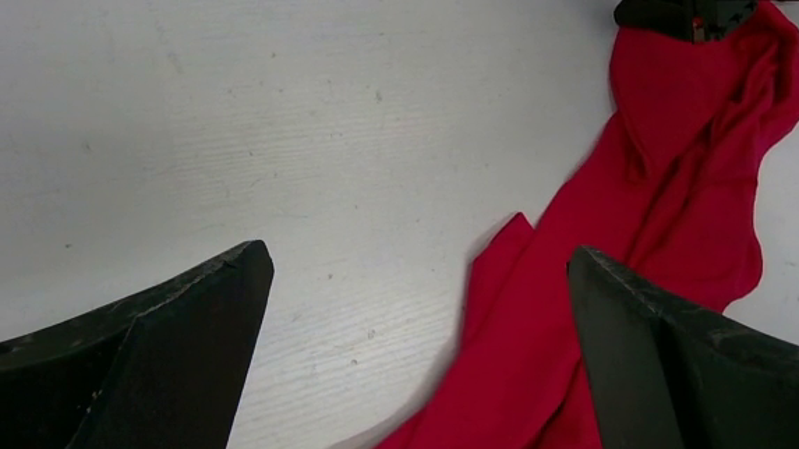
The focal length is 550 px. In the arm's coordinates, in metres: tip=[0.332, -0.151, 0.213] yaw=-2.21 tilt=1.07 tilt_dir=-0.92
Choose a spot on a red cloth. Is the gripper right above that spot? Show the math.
Red cloth: pixel (504, 444)
Going straight down, the gripper lands at: (282, 256)
Error right in the picture ≈ 0.136 m
Error up in the picture ≈ -0.118 m
Picture right, in the arm's axes = (cos(yaw), sin(yaw)) = (cos(-2.21), sin(-2.21)) = (-0.597, -0.803)
Picture up, in the arm's axes = (-sin(yaw), cos(yaw)) = (0.803, -0.597)
Move = error right × picture right + error up × picture up = 0.136 × (-0.597, -0.803) + (-0.118) × (0.803, -0.597) = (-0.176, -0.039) m
Target = tip + move = (0.332, -0.151) + (-0.176, -0.039) = (0.156, -0.190) m
Length of the move = √((-0.176)² + (-0.039)²) = 0.180 m
Lined up (within 0.02 m)? 0.180 ≥ 0.02, so no
